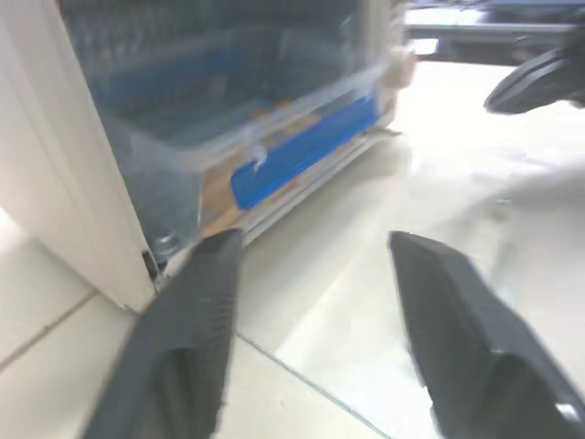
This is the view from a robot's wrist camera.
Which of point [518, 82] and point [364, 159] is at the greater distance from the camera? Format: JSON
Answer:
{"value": "point [364, 159]"}
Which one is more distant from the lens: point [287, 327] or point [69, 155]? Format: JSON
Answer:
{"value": "point [287, 327]"}
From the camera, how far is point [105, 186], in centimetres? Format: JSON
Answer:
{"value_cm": 15.4}
